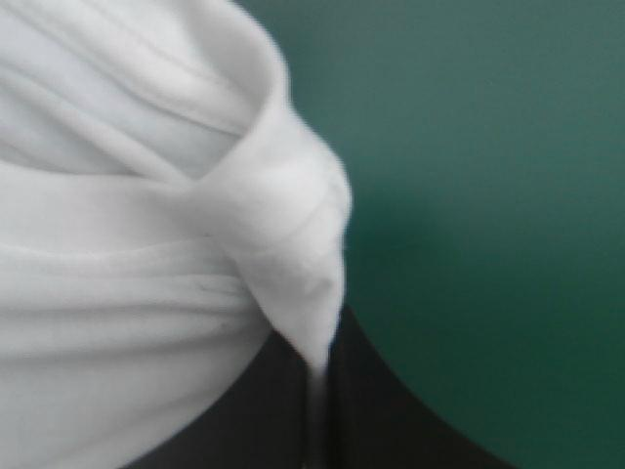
### The T-shirt near (x=147, y=244) further away than the spot at (x=383, y=438)? Yes or no?
yes

### The spot at (x=102, y=383) — depth? (Unit: millimetres) A rough figure will do.
In camera coordinates, the spot at (x=102, y=383) has a depth of 128 mm.

### From where the camera stands, is the spot at (x=263, y=262) or the spot at (x=612, y=285) closer?
Comparing the spot at (x=263, y=262) with the spot at (x=612, y=285), the nearer to the camera is the spot at (x=263, y=262).

